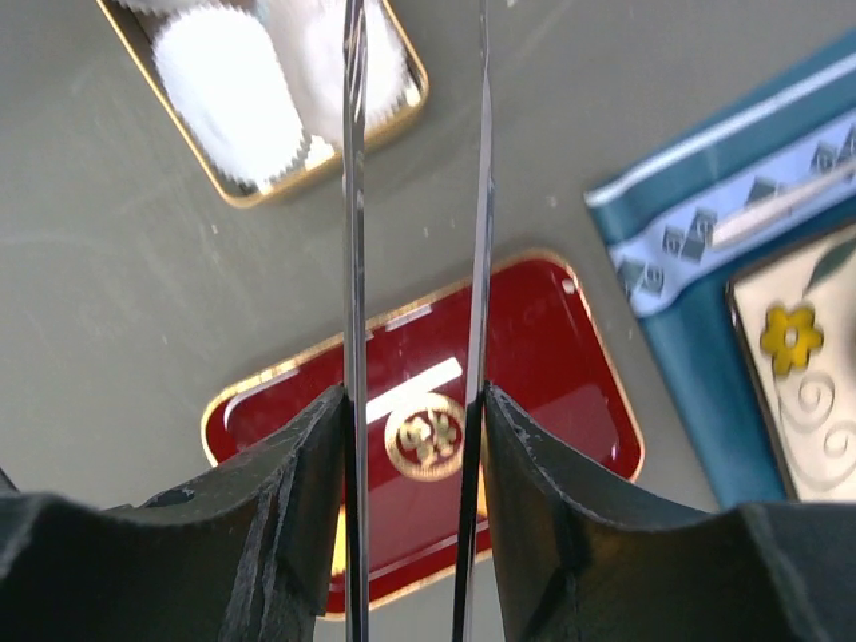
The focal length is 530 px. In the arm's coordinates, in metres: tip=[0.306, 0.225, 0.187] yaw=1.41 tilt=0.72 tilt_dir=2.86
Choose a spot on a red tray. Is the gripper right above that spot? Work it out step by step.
Red tray: at (549, 360)
Where the gripper would land: (390, 313)
Offset right in the image ≈ 0.099 m
Offset up in the image ≈ -0.030 m
Image right, in the arm's axes = (cos(yaw), sin(yaw)) = (cos(1.41), sin(1.41)) = (0.160, 0.987)
Image up, in the arm's axes = (-sin(yaw), cos(yaw)) = (-0.987, 0.160)
Move = offset right * image right + offset up * image up = 0.099 * (0.160, 0.987) + (-0.030) * (-0.987, 0.160) = (0.045, 0.093) m
Goal = tip + move = (0.306, 0.225) + (0.045, 0.093) = (0.351, 0.318) m
Length of the move = sqrt(0.045^2 + 0.093^2) = 0.103 m
Lined up (within 0.02 m)? 0.103 >= 0.02, so no
